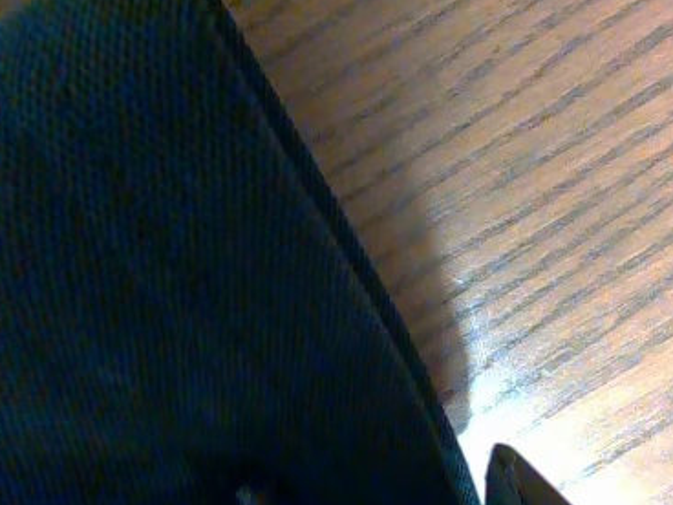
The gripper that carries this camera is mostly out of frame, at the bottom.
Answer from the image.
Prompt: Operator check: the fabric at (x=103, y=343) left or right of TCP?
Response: Left

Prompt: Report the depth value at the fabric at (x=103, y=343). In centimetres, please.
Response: 8.3cm

